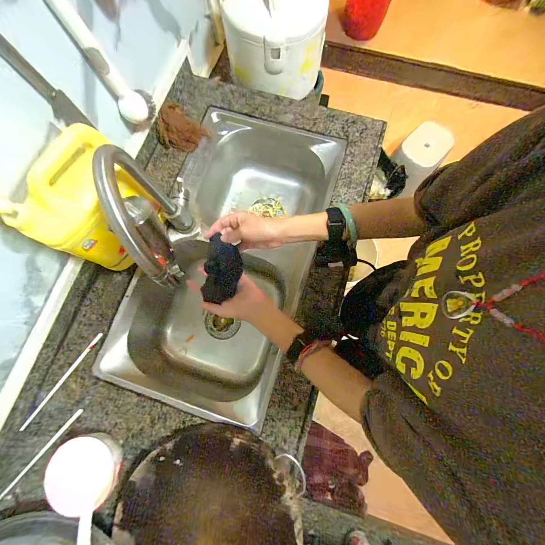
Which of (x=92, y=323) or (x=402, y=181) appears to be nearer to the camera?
(x=92, y=323)

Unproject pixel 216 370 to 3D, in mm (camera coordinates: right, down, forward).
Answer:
(-159, 278, 728)

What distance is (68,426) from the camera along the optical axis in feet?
1.815

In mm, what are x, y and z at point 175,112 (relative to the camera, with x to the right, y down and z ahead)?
(-262, -433, 696)

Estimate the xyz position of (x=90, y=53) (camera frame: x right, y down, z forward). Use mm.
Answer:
(-319, -383, 449)

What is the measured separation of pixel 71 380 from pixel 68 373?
0.017 m

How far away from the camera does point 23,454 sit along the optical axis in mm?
553

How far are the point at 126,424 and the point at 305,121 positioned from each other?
865mm

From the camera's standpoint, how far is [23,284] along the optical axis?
0.485 meters

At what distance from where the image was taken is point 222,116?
2.440 feet

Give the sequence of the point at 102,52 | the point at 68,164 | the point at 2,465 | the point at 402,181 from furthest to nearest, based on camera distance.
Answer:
the point at 402,181, the point at 2,465, the point at 102,52, the point at 68,164

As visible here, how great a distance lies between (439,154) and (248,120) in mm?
1256

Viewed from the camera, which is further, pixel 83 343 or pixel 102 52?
pixel 83 343

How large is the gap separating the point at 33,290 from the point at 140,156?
0.388m

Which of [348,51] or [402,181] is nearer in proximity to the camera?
[402,181]

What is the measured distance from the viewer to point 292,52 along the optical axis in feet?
2.208

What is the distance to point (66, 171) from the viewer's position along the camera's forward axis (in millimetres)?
412

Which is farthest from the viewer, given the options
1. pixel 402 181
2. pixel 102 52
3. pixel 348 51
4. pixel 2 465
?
pixel 348 51

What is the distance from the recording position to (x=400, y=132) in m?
2.085

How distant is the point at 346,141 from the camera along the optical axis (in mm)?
701

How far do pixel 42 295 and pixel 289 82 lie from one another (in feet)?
2.745

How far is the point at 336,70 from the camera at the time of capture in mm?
2018

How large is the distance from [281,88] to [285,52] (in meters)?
0.118
